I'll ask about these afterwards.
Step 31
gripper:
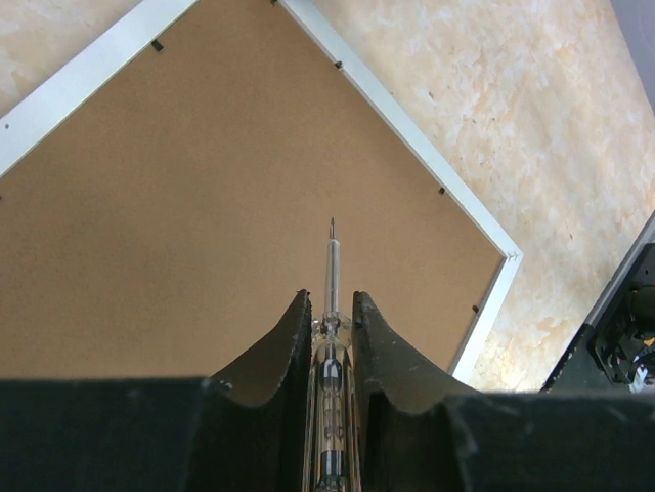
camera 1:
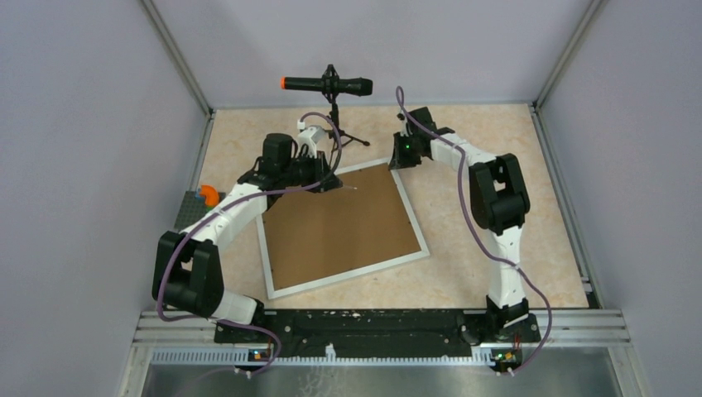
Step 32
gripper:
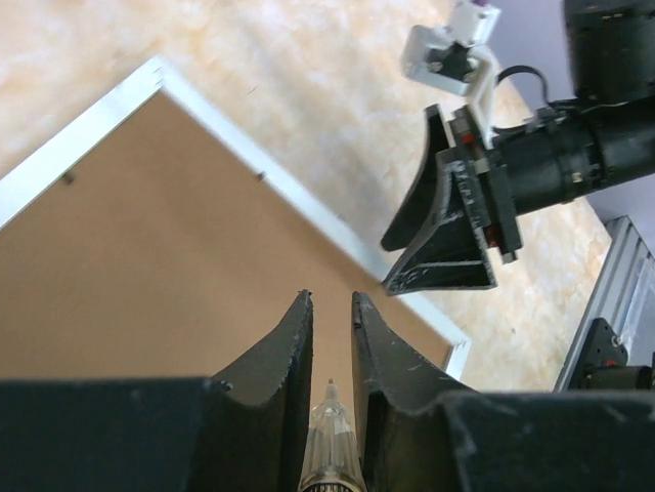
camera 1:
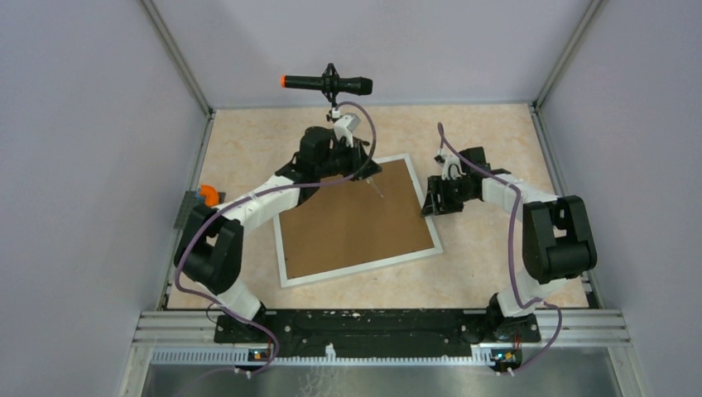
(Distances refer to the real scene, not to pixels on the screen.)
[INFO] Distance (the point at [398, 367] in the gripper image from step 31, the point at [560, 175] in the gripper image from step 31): 18.6 inches.
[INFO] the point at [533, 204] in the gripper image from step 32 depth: 11.1 inches.
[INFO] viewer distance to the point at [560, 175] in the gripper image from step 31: 19.0 inches.
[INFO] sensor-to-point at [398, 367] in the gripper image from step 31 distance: 3.5 inches.
